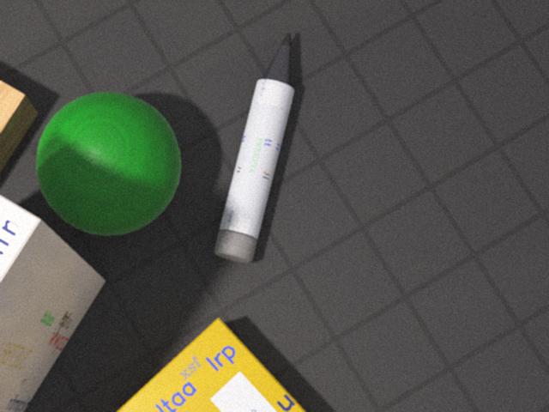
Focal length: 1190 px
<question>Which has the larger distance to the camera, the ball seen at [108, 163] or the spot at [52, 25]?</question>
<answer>the spot at [52, 25]</answer>
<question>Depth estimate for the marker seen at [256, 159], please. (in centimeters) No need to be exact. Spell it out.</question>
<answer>fifty-seven centimetres</answer>
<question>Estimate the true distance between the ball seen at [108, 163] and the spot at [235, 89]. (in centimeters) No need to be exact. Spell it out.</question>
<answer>ten centimetres</answer>
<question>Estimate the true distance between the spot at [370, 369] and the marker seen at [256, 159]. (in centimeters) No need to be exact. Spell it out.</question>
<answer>eleven centimetres</answer>
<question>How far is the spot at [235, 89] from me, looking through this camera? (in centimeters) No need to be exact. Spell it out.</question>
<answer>fifty-nine centimetres</answer>
